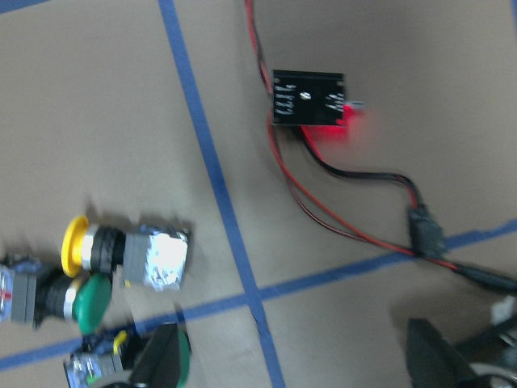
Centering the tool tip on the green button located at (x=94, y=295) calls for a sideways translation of 5 in left.
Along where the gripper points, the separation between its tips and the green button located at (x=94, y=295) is 3 in.
